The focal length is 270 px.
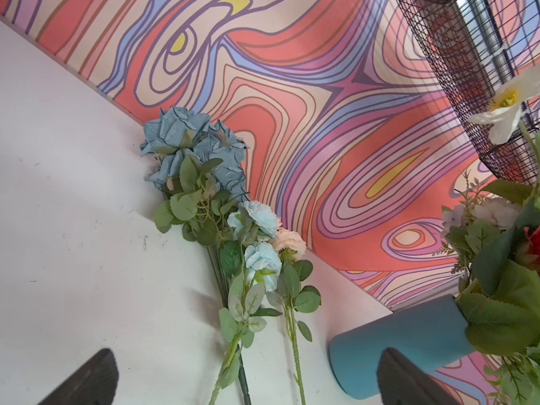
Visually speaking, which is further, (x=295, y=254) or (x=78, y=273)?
(x=295, y=254)

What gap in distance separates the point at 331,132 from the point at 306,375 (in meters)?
0.40

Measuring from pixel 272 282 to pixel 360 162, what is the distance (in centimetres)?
32.4

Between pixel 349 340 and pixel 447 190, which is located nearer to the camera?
pixel 349 340

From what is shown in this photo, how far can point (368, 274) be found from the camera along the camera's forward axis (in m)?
0.81

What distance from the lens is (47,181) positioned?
0.27m

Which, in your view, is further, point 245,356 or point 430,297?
point 430,297

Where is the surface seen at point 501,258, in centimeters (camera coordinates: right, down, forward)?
(26.1, 6.0, 32.9)

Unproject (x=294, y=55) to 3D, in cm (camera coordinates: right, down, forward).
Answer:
(3.9, -22.6, 45.7)

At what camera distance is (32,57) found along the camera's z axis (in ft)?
1.15

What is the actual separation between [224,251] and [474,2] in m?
0.47

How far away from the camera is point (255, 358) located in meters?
0.35

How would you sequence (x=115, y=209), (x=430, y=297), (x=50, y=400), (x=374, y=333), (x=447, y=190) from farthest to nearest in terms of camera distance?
(x=430, y=297), (x=447, y=190), (x=374, y=333), (x=115, y=209), (x=50, y=400)

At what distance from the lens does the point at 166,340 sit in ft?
0.90

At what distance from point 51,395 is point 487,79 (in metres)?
0.61

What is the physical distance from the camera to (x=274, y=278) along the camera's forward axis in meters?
0.41

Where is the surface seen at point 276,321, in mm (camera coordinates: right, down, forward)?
(9, 178, 428)

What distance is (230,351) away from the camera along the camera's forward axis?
0.950 feet

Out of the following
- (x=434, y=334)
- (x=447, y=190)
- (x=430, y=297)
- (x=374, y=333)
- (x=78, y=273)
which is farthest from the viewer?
(x=430, y=297)

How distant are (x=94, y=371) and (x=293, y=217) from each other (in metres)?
0.59

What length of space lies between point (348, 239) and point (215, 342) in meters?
0.49

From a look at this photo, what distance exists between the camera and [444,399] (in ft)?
0.23

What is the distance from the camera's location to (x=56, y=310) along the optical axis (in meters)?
0.21
